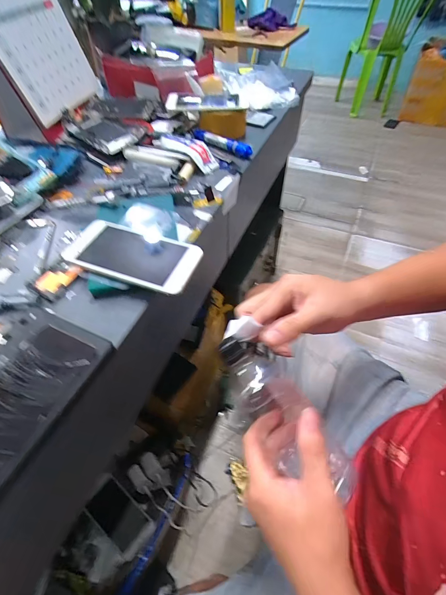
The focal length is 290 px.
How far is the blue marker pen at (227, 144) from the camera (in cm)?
55.6
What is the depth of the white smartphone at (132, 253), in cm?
35.3
